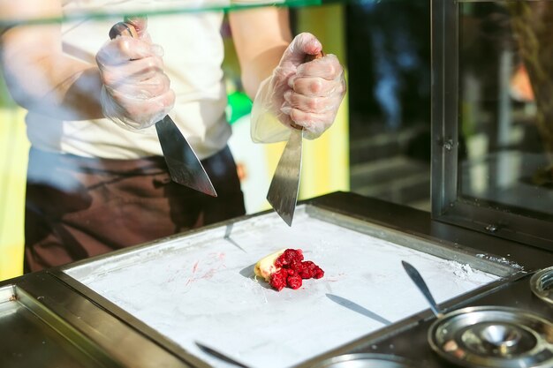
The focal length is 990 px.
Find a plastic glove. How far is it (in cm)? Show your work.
Position in the image: (134, 80)
Opposite edges: (126, 20), (140, 129)
Span in pixels = sqrt((140 - 126)^2 + (129 - 20)^2) = 110 px
True span: about 11.9 cm
Distance from the camera = focal length * true span / span in pixels = 990 * 11.9 / 110 = 107.1 cm
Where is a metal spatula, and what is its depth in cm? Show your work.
Position in the image: (175, 142)
Opposite edges: (117, 24), (210, 195)
Span in pixels = sqrt((210 - 117)^2 + (195 - 24)^2) = 195 px
True span: about 22.8 cm
Distance from the camera = focal length * true span / span in pixels = 990 * 22.8 / 195 = 115.8 cm
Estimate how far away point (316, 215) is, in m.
1.31
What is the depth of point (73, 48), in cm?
127.2
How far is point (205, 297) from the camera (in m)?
1.08
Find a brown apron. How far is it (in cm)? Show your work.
Position in the image: (115, 204)
Opposite edges: (25, 214), (240, 190)
Span in pixels = sqrt((240 - 25)^2 + (214 - 190)^2) = 216 px
True span: about 30.5 cm
Distance from the camera = focal length * true span / span in pixels = 990 * 30.5 / 216 = 139.8 cm
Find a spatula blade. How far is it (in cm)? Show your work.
Position in the image: (287, 178)
Opposite edges: (281, 217), (295, 129)
Span in pixels = sqrt((295 - 281)^2 + (217 - 129)^2) = 89 px
True span: about 10.7 cm
Distance from the camera = focal length * true span / span in pixels = 990 * 10.7 / 89 = 119.0 cm
